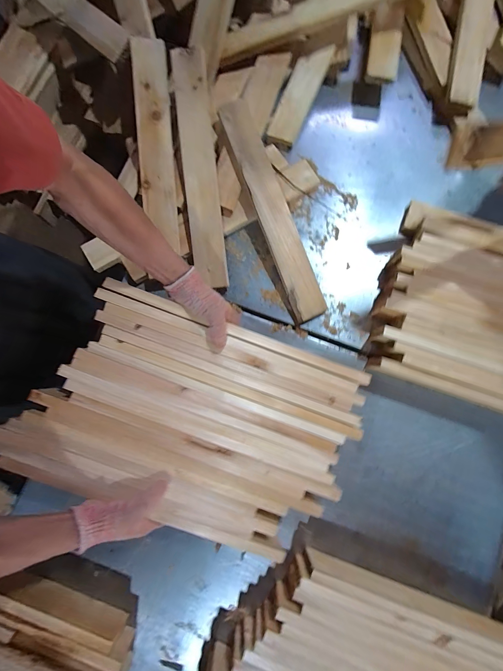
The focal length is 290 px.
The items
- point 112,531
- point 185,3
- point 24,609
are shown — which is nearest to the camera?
point 112,531

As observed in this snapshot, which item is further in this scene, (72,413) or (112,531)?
(72,413)

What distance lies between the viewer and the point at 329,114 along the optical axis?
713 mm

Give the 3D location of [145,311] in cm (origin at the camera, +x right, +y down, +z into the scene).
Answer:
(-18.8, -4.2, 51.2)

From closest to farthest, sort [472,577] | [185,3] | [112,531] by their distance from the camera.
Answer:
1. [112,531]
2. [472,577]
3. [185,3]

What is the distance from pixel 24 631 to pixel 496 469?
2.958 feet

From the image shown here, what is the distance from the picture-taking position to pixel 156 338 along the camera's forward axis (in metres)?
0.51

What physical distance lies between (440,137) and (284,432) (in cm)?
77.9

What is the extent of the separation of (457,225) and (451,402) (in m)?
0.38

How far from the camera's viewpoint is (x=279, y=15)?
2.185 feet

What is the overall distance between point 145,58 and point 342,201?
1.688 feet

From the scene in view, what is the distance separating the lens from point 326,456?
519mm

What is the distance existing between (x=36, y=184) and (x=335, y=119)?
2.280 feet

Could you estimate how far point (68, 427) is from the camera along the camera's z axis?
1.625ft

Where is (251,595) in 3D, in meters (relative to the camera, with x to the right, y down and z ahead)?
(0.000, 0.488, 0.544)

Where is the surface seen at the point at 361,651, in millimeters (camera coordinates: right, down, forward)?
(178, 513, 470)

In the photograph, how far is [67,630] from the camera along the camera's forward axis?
482 millimetres

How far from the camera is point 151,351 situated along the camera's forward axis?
1.681 feet

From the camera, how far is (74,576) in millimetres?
588

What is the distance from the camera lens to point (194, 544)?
56.8 centimetres

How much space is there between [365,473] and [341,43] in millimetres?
974

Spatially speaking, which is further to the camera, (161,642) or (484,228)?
(484,228)

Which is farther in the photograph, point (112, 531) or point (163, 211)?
point (163, 211)
